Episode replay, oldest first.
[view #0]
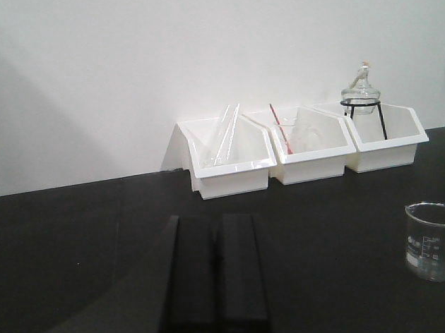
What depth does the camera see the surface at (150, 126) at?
around 790 millimetres
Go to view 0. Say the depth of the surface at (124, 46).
around 723 millimetres
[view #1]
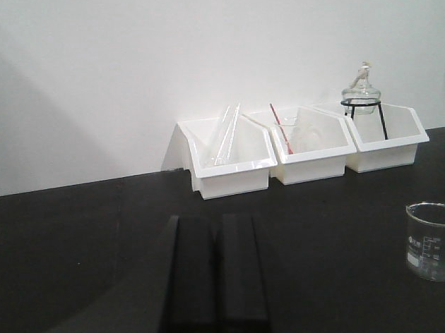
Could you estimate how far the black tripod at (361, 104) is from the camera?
around 730 millimetres
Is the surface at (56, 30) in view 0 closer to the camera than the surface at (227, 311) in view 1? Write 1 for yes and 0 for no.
0
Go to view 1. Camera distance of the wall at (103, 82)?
around 736 millimetres
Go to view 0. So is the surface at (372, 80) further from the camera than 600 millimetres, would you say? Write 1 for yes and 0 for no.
1
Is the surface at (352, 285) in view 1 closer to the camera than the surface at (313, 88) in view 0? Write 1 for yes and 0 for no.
1
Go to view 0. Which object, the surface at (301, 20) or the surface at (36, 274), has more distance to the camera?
the surface at (301, 20)
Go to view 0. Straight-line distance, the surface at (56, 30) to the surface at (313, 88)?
around 592 millimetres
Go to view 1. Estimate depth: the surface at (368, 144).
around 679 millimetres
